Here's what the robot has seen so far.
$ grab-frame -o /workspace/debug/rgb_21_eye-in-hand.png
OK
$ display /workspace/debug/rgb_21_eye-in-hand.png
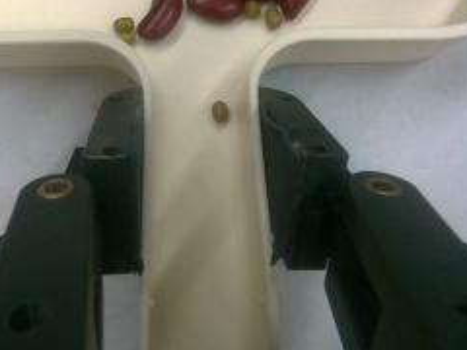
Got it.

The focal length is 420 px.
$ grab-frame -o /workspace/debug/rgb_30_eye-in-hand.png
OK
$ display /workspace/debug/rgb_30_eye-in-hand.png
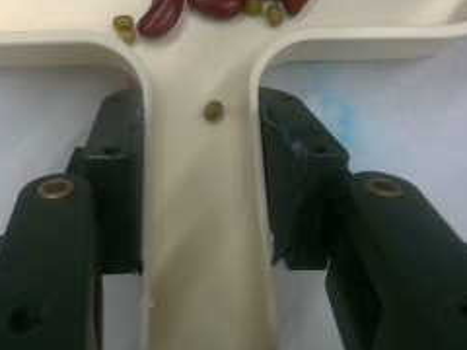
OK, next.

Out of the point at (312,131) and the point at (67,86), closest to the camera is the point at (312,131).
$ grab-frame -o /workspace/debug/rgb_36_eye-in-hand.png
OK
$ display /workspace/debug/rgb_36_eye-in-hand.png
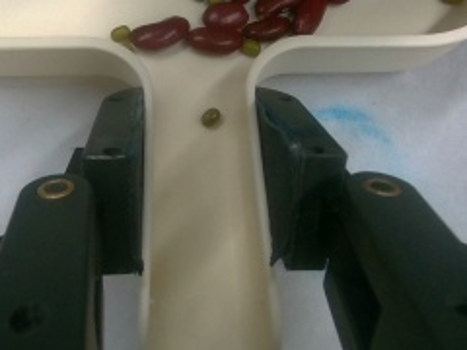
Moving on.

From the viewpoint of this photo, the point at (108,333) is 103mm away.
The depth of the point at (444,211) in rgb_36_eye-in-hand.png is 128mm.
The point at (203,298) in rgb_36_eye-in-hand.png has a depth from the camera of 90mm.
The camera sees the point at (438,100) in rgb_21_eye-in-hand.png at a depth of 124mm.
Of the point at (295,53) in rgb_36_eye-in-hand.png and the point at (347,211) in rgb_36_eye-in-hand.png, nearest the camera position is the point at (347,211) in rgb_36_eye-in-hand.png.
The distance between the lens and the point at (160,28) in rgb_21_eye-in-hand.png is 99mm.
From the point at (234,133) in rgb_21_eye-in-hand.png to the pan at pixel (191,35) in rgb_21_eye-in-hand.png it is 28mm.
